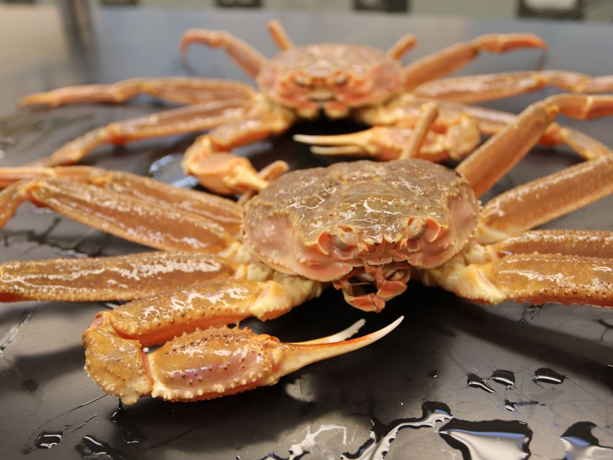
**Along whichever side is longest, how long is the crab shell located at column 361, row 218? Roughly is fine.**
120 mm

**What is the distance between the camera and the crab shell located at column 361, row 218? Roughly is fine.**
440 mm

